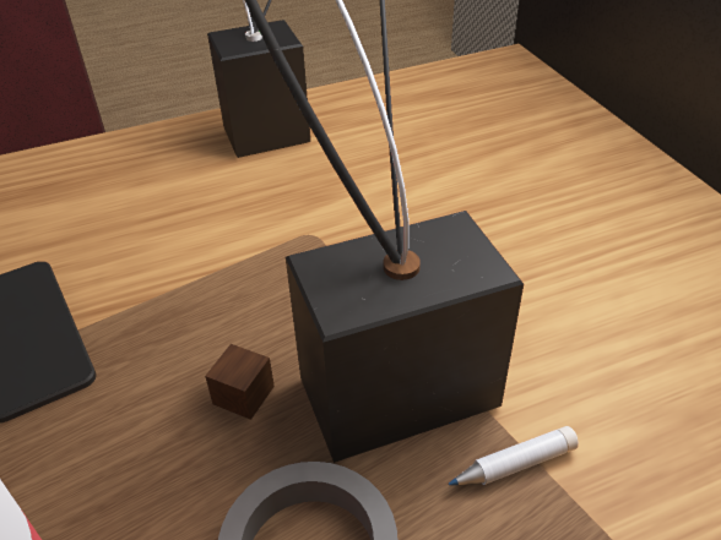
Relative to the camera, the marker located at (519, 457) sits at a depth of 45.3 centimetres.
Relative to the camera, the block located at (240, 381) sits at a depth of 48.2 centimetres.
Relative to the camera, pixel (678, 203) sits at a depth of 66.8 centimetres.
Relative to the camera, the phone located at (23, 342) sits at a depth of 54.5 centimetres.
